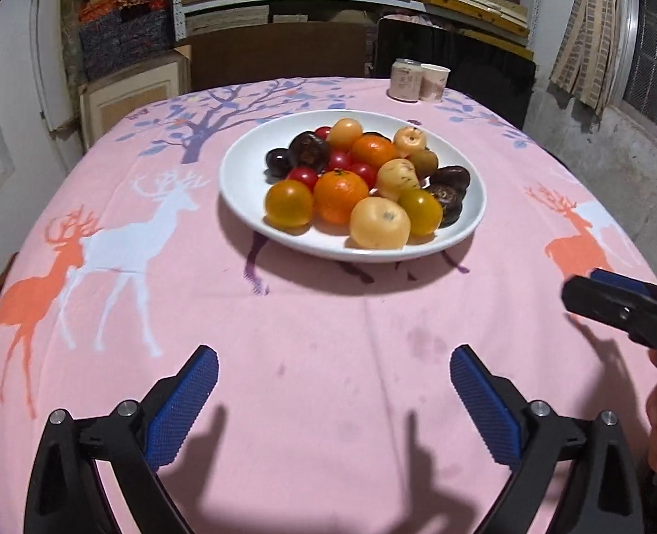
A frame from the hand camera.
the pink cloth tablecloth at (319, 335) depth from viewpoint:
17.7 centimetres
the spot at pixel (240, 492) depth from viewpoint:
10.9 centimetres
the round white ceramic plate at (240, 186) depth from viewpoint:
24.3 centimetres
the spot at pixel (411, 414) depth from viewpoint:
14.4 centimetres
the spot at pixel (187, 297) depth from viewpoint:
18.8 centimetres
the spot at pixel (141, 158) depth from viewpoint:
32.0 centimetres
